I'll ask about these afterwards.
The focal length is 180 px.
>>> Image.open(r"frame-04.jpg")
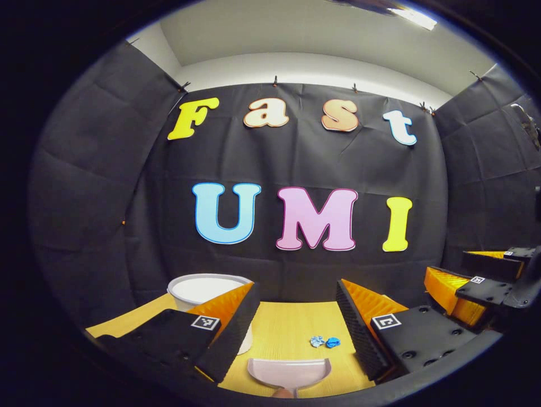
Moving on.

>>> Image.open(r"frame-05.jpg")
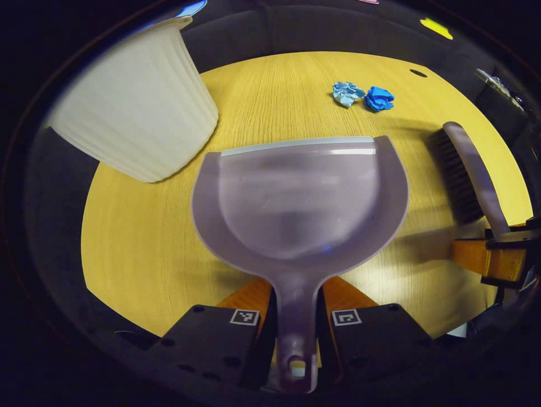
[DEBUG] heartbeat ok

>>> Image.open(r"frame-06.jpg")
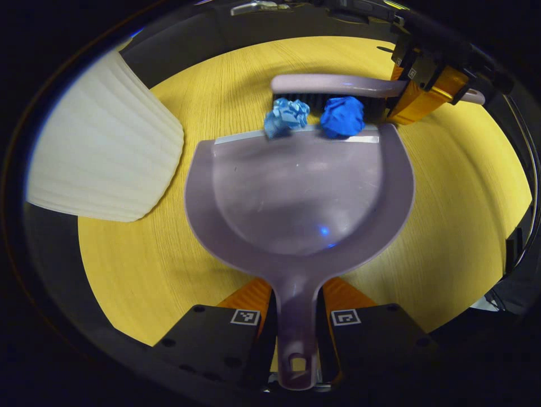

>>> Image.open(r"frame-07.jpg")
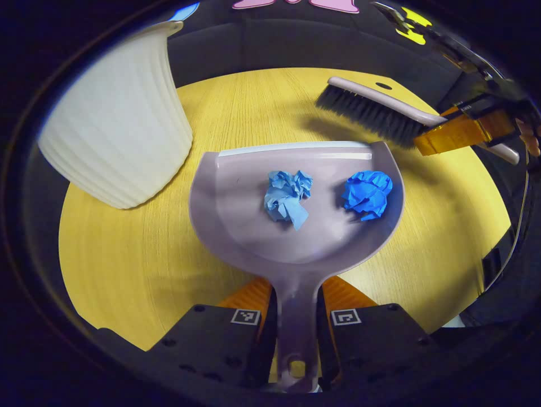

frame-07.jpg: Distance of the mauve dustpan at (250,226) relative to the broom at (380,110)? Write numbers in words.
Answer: one hundred seventy-five millimetres
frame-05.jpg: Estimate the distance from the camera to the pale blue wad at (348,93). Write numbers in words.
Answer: one hundred ninety-one millimetres
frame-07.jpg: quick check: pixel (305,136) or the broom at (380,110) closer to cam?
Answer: the broom at (380,110)
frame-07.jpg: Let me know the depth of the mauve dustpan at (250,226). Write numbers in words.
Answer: one hundred fifty-two millimetres
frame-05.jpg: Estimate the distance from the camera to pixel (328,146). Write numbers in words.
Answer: one hundred fifty-three millimetres
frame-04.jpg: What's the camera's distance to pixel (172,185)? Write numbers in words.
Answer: eight hundred thirty millimetres
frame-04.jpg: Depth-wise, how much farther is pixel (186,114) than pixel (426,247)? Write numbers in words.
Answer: two hundred sixty-two millimetres
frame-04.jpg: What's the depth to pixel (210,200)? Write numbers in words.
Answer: seven hundred eighty-three millimetres
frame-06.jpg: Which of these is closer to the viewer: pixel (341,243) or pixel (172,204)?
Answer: pixel (341,243)
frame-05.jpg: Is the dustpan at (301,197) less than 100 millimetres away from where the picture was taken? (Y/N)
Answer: N
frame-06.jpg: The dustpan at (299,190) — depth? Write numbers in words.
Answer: one hundred fifty-two millimetres
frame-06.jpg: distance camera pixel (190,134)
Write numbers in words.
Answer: one hundred ninety-seven millimetres
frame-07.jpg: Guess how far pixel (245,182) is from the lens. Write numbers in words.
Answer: one hundred sixty-six millimetres
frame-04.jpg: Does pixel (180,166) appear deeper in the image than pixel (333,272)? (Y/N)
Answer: Y
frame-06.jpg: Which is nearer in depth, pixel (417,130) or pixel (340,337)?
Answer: pixel (340,337)
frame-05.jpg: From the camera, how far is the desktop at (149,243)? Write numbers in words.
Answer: one hundred eighty-eight millimetres
